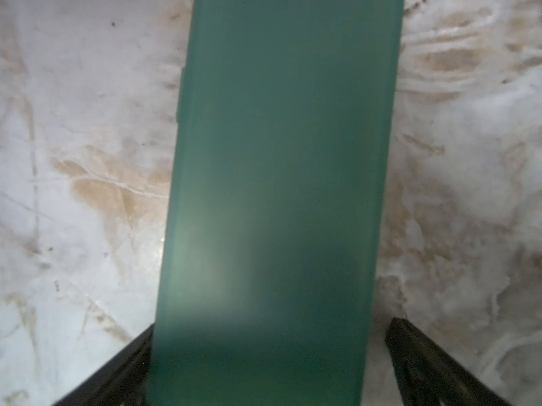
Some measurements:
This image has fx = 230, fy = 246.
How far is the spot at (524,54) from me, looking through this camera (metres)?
approximately 0.09 metres
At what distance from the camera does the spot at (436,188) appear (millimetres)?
approximately 95 millimetres
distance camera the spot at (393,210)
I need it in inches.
approximately 4 inches
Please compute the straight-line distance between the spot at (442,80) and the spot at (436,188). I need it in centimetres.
approximately 4 centimetres
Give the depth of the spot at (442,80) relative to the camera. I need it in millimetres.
approximately 95 millimetres
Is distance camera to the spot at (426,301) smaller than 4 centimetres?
no
